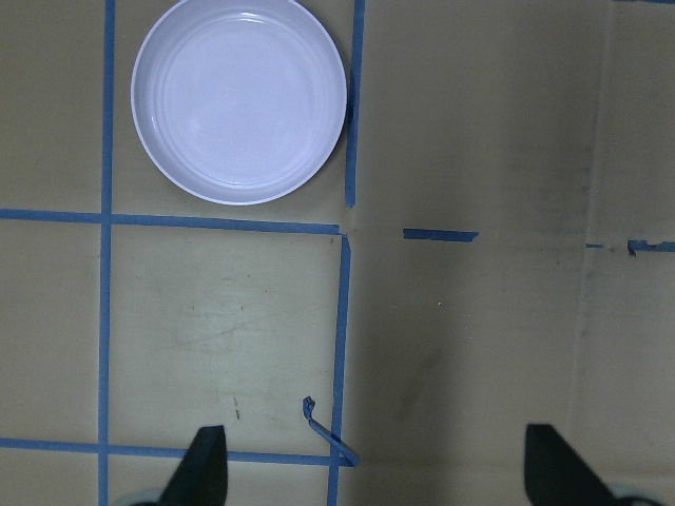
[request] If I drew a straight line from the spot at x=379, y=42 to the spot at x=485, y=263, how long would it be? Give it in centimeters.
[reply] 24 centimeters
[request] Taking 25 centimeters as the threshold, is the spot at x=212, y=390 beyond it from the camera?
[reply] yes
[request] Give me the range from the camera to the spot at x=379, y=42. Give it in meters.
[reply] 0.47 meters
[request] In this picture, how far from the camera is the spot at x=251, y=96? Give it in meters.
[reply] 0.47 meters
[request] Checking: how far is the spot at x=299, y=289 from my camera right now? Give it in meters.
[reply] 0.49 meters
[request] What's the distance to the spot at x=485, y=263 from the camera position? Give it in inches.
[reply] 19 inches
